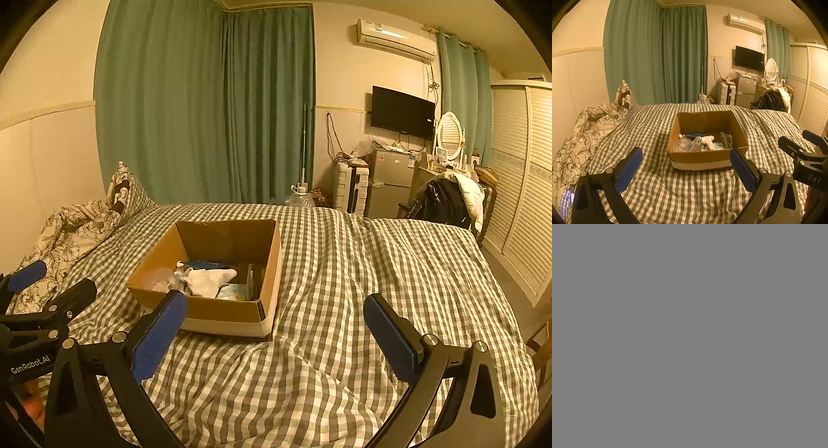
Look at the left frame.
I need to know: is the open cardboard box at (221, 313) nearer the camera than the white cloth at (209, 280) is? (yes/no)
yes
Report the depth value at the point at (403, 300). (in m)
Approximately 0.328 metres.
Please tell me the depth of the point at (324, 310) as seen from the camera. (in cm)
About 33.5 centimetres.
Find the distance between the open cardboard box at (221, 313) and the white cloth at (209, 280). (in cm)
Around 8.2 centimetres.
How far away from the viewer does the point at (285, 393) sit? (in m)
The point at (285, 393) sits about 0.192 metres away.
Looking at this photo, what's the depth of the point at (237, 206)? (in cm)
Its depth is about 69.6 centimetres.
